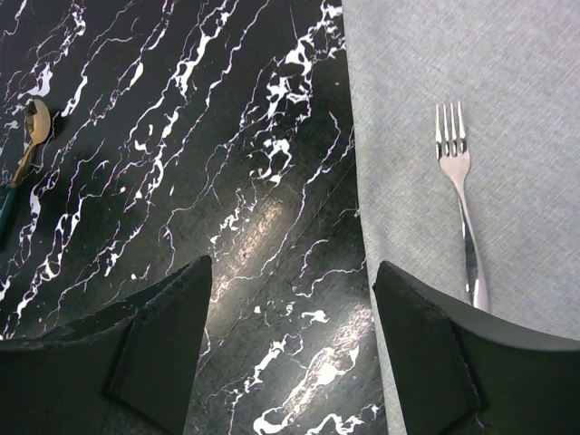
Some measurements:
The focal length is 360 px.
Camera-wise, the spot at (134, 195) or the spot at (373, 37), which is closer?
a: the spot at (373, 37)
b: the spot at (134, 195)
Answer: a
what is distance of the spot at (82, 53) to the camera
a: 2.5 in
b: 4.6 in
c: 15.4 in
d: 8.4 in
Answer: c
Is it more than 8 in from the camera to the spot at (304, 134)?
a: Yes
b: No
Answer: a
